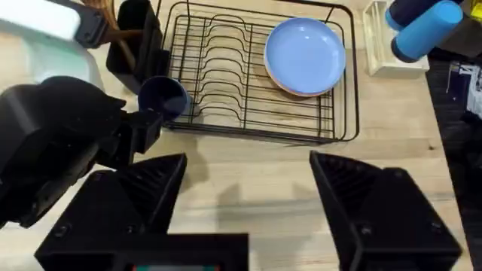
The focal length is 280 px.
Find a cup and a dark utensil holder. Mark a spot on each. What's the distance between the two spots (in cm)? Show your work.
Cup: at (164, 98), depth ~ 51.3 cm
Dark utensil holder: at (136, 18), depth ~ 52.6 cm
Offset in the image plane ~ 16.5 cm
Depth offset = 52.6 - 51.3 = 1.3 cm
Distance = sqrt(offset in the image plane**2 + depth offset**2) = sqrt(16.5**2 + 1.3**2) = 16.6 cm
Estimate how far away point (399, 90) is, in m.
0.649
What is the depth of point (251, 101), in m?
0.602
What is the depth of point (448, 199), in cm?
58.7
